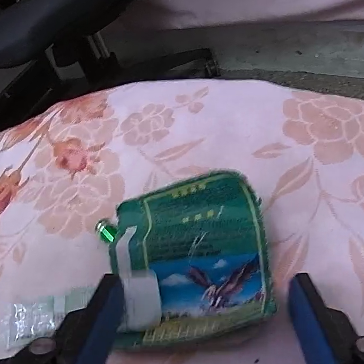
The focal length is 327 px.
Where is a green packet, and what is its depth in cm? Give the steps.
Position in the image: (208, 234)
Edges: (130, 266), (267, 249)
Size in pixels = sqrt((267 - 130)^2 + (266 - 249)^2) = 138 px
Actual size ≈ 5.3 cm
Depth = focal length * actual size / size in pixels = 327 * 5.3 / 138 = 12.6 cm
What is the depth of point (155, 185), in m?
0.168
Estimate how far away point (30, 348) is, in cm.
7.1
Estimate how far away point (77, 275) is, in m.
0.145
